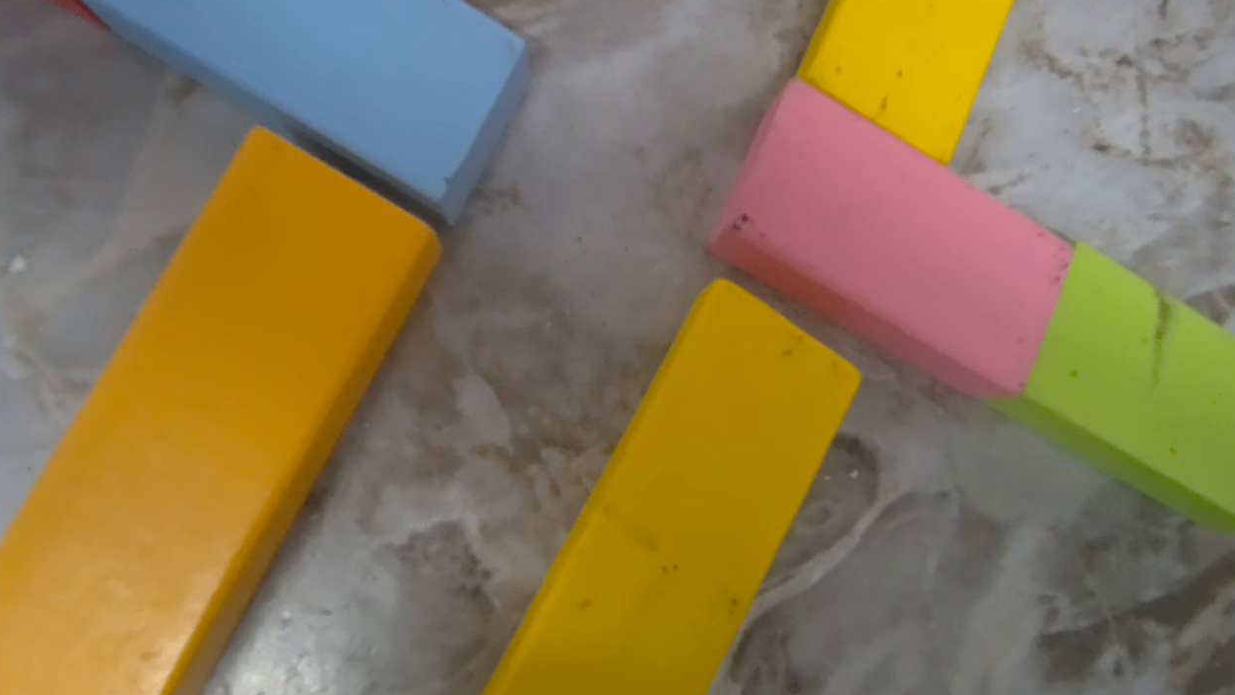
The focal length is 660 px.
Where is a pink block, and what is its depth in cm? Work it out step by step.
Location: (884, 235)
Edge pixels: (746, 161), (1045, 334)
Apparent size = sqrt((1045 - 746)^2 + (334 - 161)^2) = 345 px
Physical size: about 6.1 cm
Depth = focal length * physical size / apparent size = 660 * 6.1 / 345 = 11.7 cm
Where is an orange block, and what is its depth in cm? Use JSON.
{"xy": [159, 481], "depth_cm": 9.2}
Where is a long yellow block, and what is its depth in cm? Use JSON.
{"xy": [641, 594], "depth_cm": 10.3}
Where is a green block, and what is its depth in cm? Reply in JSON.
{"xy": [1173, 389], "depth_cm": 12.2}
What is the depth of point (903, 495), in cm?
12.8
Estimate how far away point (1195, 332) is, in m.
0.12
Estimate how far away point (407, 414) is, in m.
0.11
